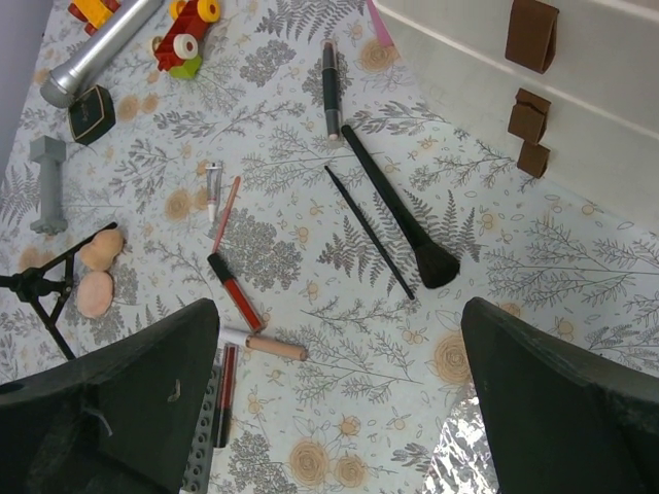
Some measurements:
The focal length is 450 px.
Give the depth of the spot at pixel (428, 244) relative to the camera. Use a full sentence.
=> The depth of the spot at pixel (428, 244) is 39.4 centimeters.
what depth is the spot at pixel (229, 314) at
Use a full sentence.
=> Measured from the camera, the spot at pixel (229, 314) is 48.4 centimeters away.
How much distance lies between the spot at pixel (229, 314) and the spot at pixel (62, 348), point to point? Use a full sentence.
=> distance from the spot at pixel (229, 314) to the spot at pixel (62, 348) is roughly 23.6 centimeters
Quick check: how far is the spot at pixel (508, 211) from the spot at pixel (185, 357)? Use a full sentence.
=> The direct distance between the spot at pixel (508, 211) and the spot at pixel (185, 357) works out to 33.0 centimeters.
Which of these is closer to the viewer: the spot at pixel (508, 211) or the spot at pixel (185, 357)? Use a full sentence.
=> Looking at the spot at pixel (508, 211) and the spot at pixel (185, 357), what sits nearer the lens is the spot at pixel (185, 357).
What's the z-distance of the spot at pixel (235, 418) from the camera? Use a full sentence.
=> From the lens, the spot at pixel (235, 418) is about 45.8 centimeters away.
Between the spot at pixel (448, 59) and the spot at pixel (62, 348), what's closest to the camera? Use a full sentence.
=> Between the spot at pixel (448, 59) and the spot at pixel (62, 348), the one more in the foreground is the spot at pixel (448, 59).
Estimate the real-world distance between the spot at pixel (428, 244) and the spot at pixel (448, 59). Use a full sentence.
=> The distance of the spot at pixel (428, 244) from the spot at pixel (448, 59) is about 16.1 centimeters.
